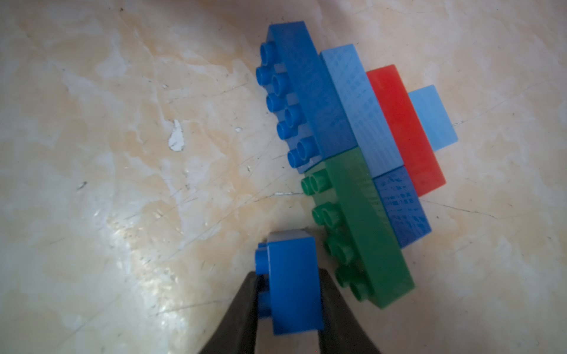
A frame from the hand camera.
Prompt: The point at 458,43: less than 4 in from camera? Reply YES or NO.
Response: NO.

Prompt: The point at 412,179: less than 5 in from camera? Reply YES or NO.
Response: YES.

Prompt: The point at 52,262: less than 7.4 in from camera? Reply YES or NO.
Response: YES.

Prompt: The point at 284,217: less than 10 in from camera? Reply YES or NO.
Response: YES.

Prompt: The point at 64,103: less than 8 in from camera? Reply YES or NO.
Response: YES.

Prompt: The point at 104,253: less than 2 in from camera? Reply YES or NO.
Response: NO.

